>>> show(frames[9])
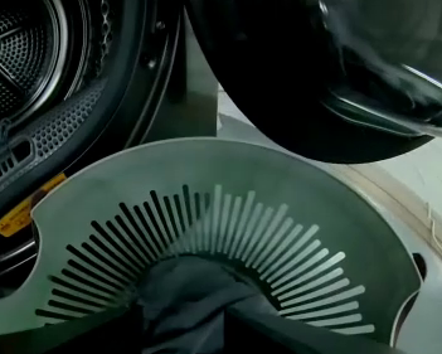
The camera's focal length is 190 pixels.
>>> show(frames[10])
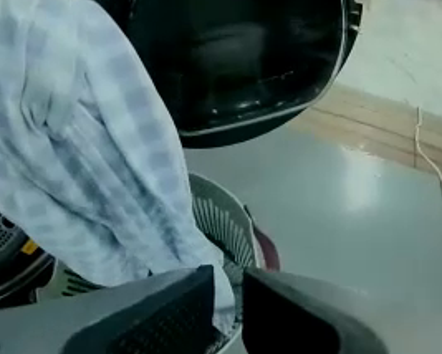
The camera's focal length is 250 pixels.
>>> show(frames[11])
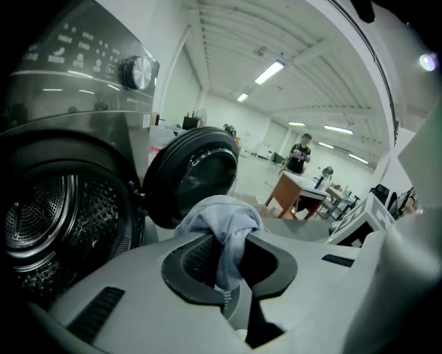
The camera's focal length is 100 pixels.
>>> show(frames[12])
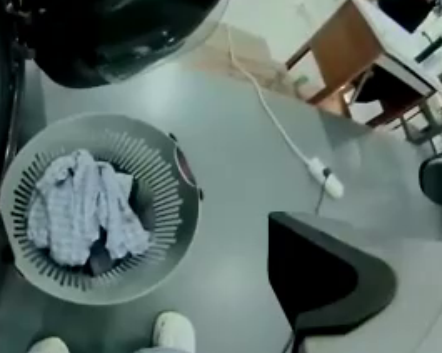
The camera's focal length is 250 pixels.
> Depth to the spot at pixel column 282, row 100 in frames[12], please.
105.8 centimetres.
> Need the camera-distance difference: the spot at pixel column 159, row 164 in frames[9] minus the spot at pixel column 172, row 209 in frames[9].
Around -5.2 centimetres, I think.
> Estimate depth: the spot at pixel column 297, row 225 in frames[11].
The spot at pixel column 297, row 225 in frames[11] sits about 100.1 centimetres away.
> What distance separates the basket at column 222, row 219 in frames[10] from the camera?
Approximately 47.0 centimetres.
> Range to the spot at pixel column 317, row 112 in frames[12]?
The spot at pixel column 317, row 112 in frames[12] sits about 113.2 centimetres away.
